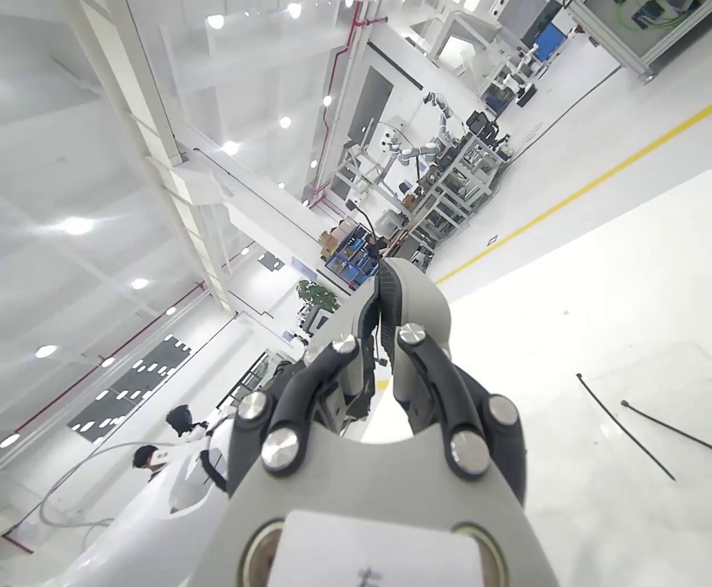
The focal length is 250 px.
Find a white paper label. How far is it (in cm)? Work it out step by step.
Location: (322, 549)
Edges: (277, 548), (478, 548)
Apparent size = 478 - 277 = 201 px
True size ~ 4.0 cm
Depth = focal length * true size / apparent size = 250 * 4.0 / 201 = 5.0 cm
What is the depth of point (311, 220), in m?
4.51
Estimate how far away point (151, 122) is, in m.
2.92
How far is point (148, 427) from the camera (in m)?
5.22
